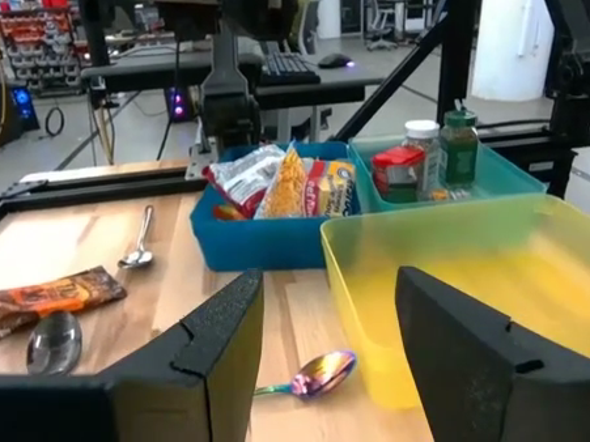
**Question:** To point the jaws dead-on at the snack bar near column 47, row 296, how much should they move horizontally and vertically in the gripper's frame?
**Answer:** Left by 25.9 cm; down by 17.1 cm

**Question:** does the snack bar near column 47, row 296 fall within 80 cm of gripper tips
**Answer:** Yes

